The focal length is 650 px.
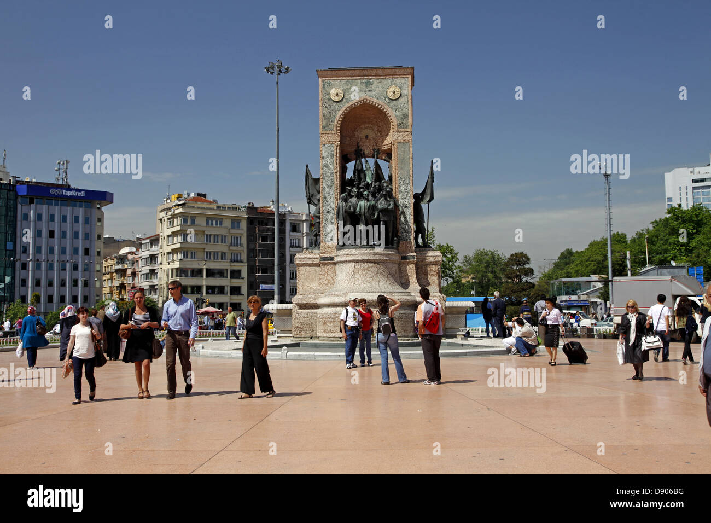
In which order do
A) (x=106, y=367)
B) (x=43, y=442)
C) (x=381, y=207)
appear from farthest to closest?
(x=381, y=207), (x=106, y=367), (x=43, y=442)

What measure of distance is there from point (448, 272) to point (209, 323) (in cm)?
2689

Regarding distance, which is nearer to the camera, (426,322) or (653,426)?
(653,426)

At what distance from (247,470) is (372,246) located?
17959 millimetres

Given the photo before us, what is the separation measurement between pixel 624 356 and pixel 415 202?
14.0 m

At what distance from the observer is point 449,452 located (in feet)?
20.3

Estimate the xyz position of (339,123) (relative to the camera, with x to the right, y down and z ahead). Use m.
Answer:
(-0.61, -5.41, 25.39)

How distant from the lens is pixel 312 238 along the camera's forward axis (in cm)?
2589

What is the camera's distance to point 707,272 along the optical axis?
57.9 meters

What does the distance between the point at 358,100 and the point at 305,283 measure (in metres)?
7.44

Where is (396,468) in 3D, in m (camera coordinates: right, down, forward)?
(0.35, 1.79, 5.61)

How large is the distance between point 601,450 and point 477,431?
1.45 metres

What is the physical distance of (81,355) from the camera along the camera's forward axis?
10.1 m

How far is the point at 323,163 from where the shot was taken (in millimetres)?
25391

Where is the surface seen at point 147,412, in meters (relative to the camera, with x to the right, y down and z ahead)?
(-2.86, 2.07, 8.88)

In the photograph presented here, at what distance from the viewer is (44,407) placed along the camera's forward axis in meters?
9.52

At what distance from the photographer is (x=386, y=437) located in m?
6.95

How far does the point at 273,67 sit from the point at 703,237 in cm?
4525

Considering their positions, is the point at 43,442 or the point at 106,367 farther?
the point at 106,367

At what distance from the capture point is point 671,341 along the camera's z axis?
29.0 metres

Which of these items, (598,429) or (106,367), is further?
(106,367)

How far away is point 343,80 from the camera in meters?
25.4
